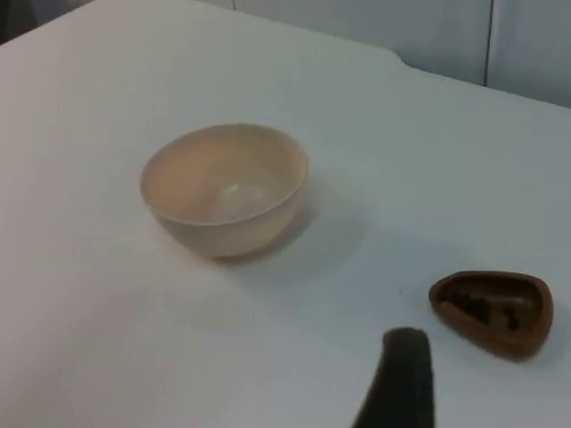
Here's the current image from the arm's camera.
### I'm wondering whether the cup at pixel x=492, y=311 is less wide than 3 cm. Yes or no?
No.

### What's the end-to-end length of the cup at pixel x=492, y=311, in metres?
Looks like 0.094 m.

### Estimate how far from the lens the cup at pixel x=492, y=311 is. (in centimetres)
Depth: 54.2 cm.

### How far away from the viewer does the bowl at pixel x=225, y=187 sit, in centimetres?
66.9 cm, roughly.

